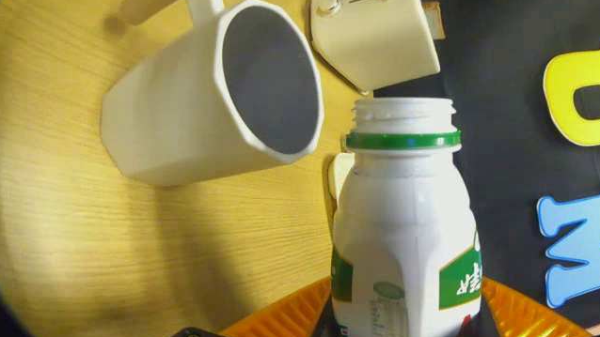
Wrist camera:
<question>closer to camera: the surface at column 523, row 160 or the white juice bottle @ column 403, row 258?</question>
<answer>the white juice bottle @ column 403, row 258</answer>
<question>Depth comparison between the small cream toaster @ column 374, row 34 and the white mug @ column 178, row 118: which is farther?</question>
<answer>the small cream toaster</answer>
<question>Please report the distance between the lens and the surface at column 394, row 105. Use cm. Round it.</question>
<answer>9 centimetres</answer>
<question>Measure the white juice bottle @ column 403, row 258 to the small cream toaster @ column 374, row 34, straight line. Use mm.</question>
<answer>346 millimetres</answer>
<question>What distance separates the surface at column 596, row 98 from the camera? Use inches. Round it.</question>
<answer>19 inches</answer>
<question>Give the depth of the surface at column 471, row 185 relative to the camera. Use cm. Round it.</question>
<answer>65 centimetres</answer>
